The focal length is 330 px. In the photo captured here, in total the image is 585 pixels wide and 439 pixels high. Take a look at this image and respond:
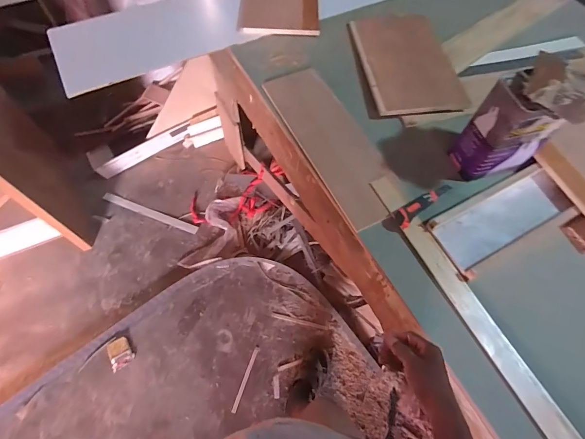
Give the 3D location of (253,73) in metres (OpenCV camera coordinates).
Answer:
(-0.113, -0.427, 0.969)

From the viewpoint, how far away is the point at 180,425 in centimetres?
130.0

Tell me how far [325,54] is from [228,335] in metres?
1.147

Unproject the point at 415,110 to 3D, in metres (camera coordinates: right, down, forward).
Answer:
(0.346, -0.306, 0.938)

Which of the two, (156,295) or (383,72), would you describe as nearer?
(383,72)

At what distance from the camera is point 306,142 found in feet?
2.862

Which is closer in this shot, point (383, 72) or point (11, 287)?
point (383, 72)

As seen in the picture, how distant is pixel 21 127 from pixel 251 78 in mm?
1141

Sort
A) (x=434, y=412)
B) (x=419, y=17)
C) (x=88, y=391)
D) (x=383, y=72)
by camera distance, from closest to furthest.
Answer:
(x=434, y=412) → (x=383, y=72) → (x=419, y=17) → (x=88, y=391)

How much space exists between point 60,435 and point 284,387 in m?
0.906

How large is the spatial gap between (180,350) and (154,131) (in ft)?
3.576

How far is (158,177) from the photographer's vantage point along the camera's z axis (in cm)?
180.4

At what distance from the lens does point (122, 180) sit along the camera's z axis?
1.783 metres

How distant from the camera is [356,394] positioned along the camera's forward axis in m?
1.349

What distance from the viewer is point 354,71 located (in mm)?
1009

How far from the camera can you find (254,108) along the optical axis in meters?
1.104

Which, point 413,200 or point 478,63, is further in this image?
point 478,63

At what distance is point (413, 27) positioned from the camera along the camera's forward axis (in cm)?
109.8

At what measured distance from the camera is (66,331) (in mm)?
1424

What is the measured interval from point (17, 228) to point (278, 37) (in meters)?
1.291

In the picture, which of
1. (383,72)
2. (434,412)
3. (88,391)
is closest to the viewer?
(434,412)

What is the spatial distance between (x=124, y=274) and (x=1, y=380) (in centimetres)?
61.9

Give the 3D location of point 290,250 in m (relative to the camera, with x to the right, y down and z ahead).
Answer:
(-0.010, 0.147, 1.560)
